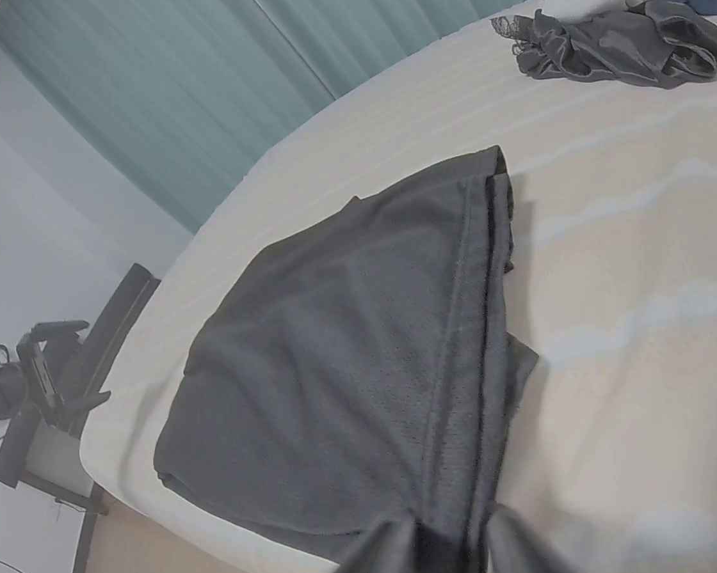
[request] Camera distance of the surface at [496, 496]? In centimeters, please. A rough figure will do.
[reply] 10
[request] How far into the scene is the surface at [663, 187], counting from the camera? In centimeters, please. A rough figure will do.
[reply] 12
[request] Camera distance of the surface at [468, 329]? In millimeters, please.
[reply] 144
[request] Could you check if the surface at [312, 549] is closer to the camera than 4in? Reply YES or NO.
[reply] NO
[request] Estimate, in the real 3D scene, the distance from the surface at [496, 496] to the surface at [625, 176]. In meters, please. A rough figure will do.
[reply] 0.18
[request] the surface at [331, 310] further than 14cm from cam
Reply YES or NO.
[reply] YES
